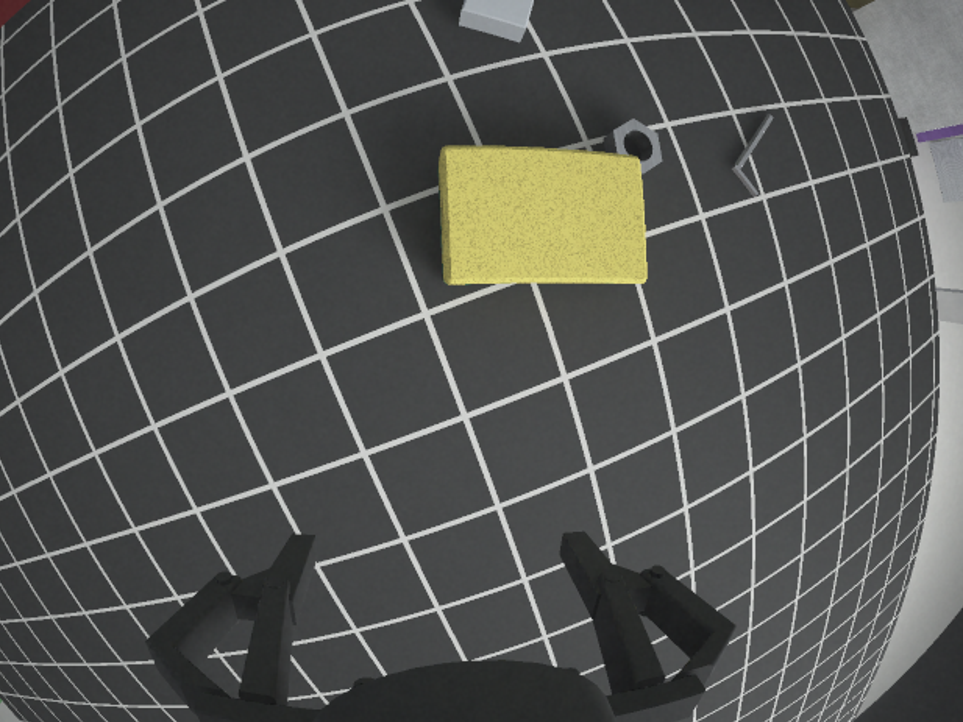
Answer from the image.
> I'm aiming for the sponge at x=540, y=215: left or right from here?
right
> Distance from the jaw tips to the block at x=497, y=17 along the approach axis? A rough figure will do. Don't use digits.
eight centimetres
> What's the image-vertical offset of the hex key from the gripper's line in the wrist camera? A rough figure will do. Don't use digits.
seventeen centimetres up
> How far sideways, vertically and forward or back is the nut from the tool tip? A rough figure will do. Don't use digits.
eleven centimetres right / sixteen centimetres up / eight centimetres forward
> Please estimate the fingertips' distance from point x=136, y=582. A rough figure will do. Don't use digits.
twenty-four centimetres
